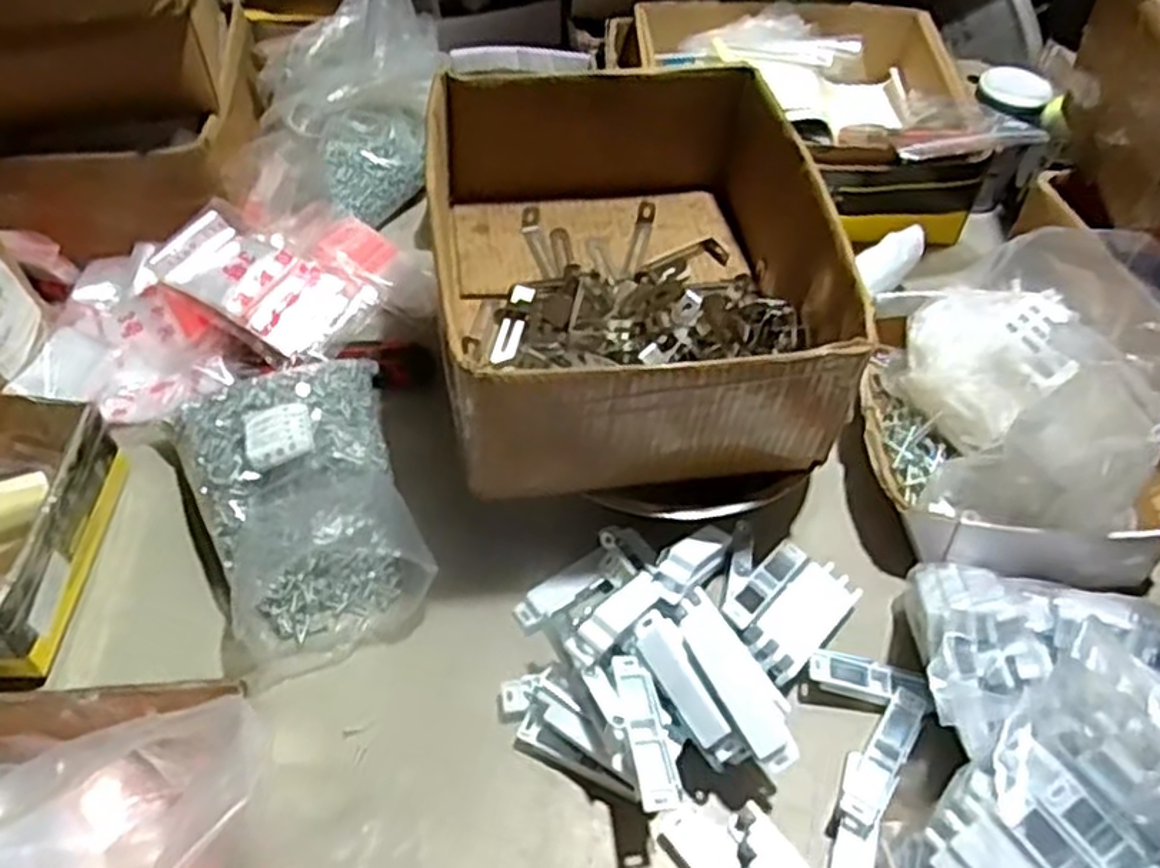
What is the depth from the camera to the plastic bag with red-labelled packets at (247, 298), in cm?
75.6
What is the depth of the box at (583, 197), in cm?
64.3
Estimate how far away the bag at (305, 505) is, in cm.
62.7
